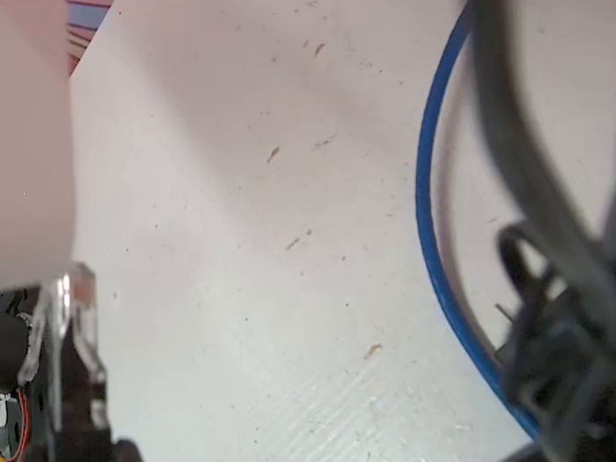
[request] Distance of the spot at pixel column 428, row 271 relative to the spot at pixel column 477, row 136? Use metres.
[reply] 0.06 metres.
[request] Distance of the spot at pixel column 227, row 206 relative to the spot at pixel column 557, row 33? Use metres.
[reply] 0.19 metres.
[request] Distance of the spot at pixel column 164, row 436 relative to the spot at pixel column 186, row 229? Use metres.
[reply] 0.12 metres.
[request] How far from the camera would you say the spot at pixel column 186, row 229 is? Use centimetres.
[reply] 41 centimetres.
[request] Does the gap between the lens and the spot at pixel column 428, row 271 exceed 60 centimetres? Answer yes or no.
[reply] No.
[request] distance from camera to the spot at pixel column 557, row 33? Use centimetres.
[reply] 29 centimetres.
